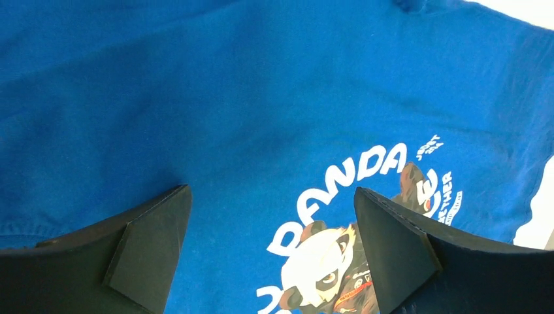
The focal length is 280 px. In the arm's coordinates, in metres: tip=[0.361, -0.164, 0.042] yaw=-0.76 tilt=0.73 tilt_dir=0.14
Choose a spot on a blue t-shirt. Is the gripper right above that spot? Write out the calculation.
Blue t-shirt: at (274, 103)
Spot straight below the gripper: (247, 173)
Error right in the picture ≈ 0.018 m
Error up in the picture ≈ 0.042 m
Picture right, in the arm's axes = (cos(yaw), sin(yaw)) = (cos(-0.76), sin(-0.76)) = (0.725, -0.689)
Picture up, in the arm's axes = (-sin(yaw), cos(yaw)) = (0.689, 0.725)
Move = error right · picture right + error up · picture up = 0.018 · (0.725, -0.689) + 0.042 · (0.689, 0.725) = (0.042, 0.018) m
Goal = tip + move = (0.361, -0.164) + (0.042, 0.018) = (0.403, -0.146) m
Distance to move = √(0.042² + 0.018²) = 0.046 m
Lined up (within 0.02 m)? 0.046 ≥ 0.02, so no
